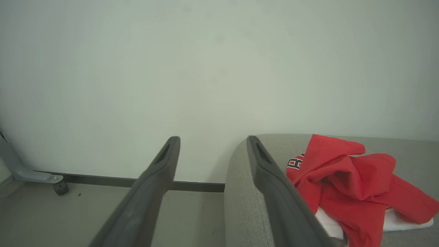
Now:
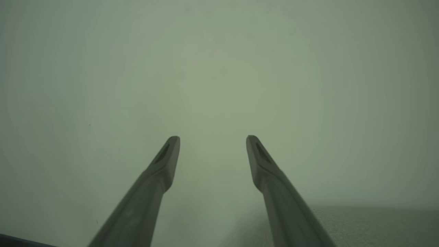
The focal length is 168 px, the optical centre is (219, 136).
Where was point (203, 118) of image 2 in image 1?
[200, 85]
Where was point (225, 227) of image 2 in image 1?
[220, 155]
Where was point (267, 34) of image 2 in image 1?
[236, 27]
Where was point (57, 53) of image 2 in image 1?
[96, 46]
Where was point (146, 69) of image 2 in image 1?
[160, 54]
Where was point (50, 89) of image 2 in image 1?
[94, 71]
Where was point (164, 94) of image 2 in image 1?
[173, 71]
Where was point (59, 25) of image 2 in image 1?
[95, 26]
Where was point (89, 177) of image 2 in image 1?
[128, 130]
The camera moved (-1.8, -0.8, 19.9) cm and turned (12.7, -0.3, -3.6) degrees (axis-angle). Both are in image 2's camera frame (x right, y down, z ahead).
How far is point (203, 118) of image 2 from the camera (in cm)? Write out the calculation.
Same point in image 1: (200, 85)
Lens distortion: small
Without the rotation = (200, 85) rotated by (-12.7, 0.3, 3.6) degrees = (204, 123)
Parallax in y = 123 − 118 = 5 px, too small to triangulate
Estimated depth ≈ 31.8 cm
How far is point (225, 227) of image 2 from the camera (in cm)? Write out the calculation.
Same point in image 1: (220, 155)
Lens distortion: small
Without the rotation = (220, 155) rotated by (-12.7, 0.3, 3.6) degrees = (218, 194)
Parallax in y = 194 − 227 = -33 px
Pixels from centre = 194 − 136 = 58 px
Depth = (focal length × move down − pixels from centre × move ahead) / parallax = (168 × (-0.8) − 58 × 19.9) / (-33) = (-134.4 − 1154.2) / (-33) = -1288.6 / (-33) = 39.0 cm
